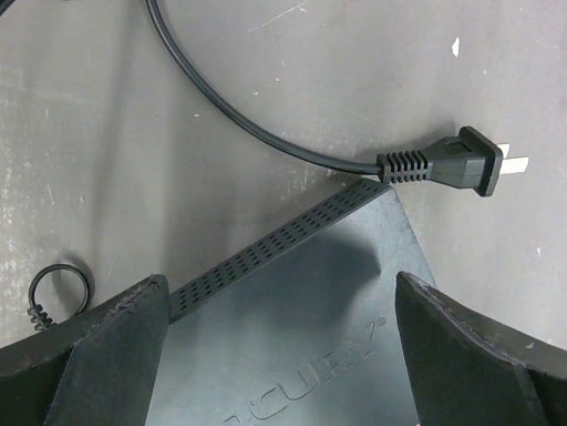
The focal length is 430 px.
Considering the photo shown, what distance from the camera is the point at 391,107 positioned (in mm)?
173

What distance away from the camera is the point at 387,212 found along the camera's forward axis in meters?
0.152

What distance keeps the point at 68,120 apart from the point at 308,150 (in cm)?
8.5

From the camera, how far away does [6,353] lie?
0.265 feet

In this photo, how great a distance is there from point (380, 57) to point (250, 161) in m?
0.064

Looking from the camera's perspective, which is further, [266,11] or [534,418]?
[266,11]

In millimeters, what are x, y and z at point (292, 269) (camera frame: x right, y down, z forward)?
(3, 19, 148)

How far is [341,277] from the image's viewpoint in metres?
0.154

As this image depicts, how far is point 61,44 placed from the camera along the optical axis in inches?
5.51

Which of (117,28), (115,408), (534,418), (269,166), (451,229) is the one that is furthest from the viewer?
(451,229)

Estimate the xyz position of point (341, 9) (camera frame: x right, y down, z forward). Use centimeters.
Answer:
(2.1, -7.4, 16.0)

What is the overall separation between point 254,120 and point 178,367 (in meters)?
0.092

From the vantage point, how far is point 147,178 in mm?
156

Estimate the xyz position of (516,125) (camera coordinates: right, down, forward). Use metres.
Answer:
(0.102, -0.038, 0.190)

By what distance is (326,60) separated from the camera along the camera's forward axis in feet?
0.534

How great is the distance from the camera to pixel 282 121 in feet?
0.537

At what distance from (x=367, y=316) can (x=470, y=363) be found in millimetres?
75

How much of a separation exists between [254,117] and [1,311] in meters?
0.115

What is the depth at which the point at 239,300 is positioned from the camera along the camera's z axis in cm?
14.6

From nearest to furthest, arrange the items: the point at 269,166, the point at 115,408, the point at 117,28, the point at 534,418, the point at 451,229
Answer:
the point at 534,418
the point at 115,408
the point at 117,28
the point at 269,166
the point at 451,229

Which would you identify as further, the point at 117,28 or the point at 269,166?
the point at 269,166

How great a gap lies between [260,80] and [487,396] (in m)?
0.123

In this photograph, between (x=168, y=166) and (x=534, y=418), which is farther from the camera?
(x=168, y=166)
